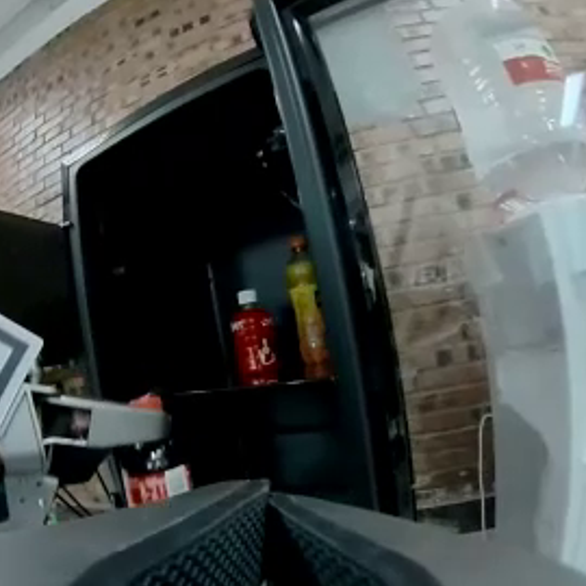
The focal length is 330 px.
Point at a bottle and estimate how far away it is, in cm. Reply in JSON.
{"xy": [300, 265], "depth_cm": 53.3}
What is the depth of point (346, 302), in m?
0.221
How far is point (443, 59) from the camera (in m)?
0.201
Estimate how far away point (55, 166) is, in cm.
128.1
